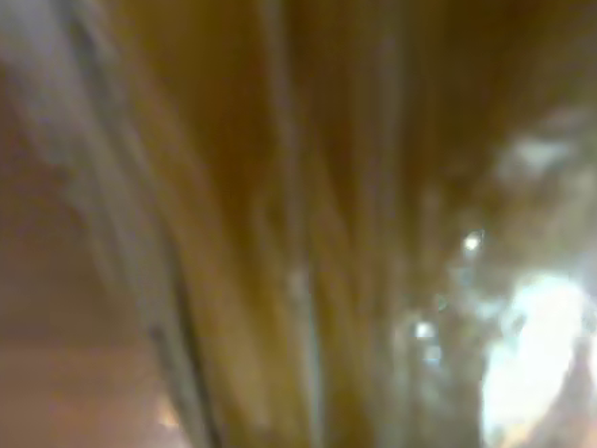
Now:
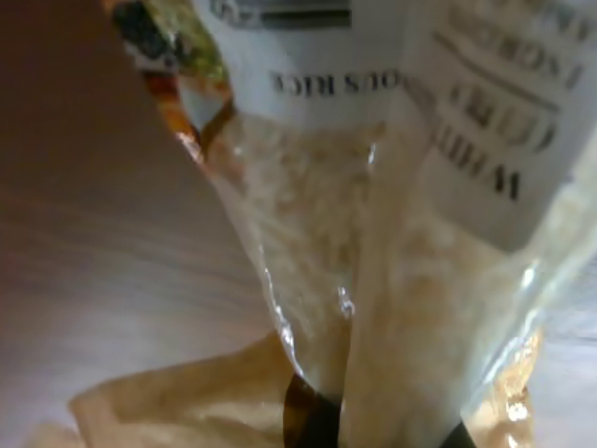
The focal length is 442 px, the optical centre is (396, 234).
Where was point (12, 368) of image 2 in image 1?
[117, 394]
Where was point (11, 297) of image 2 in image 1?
[106, 350]
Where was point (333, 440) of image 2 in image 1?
on the gripper
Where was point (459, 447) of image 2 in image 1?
on the gripper
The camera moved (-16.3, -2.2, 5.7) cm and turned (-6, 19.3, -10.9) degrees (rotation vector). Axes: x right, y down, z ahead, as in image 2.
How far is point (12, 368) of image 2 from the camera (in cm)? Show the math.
In image 1: (117, 394)
Lens distortion: small
Corrected for the turn = (117, 394) rotated by (6, -19.3, 10.9) degrees = (-179, 301)
Shift in x = -179 − 12 = -191 px
Pixels from centre = -179 − 396 = -575 px
Depth = (focal length × move right − pixels from centre × move ahead) ÷ shift = (442 × (-16.3) − (-575) × 5.7) ÷ (-191) = (-7204.6 − (-3277.5)) ÷ (-191) = -3927.1 ÷ (-191) = 20.6 cm
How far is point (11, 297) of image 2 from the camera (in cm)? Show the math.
In image 1: (106, 350)
Lens distortion: too large to triangulate
Depth ≈ 18.6 cm
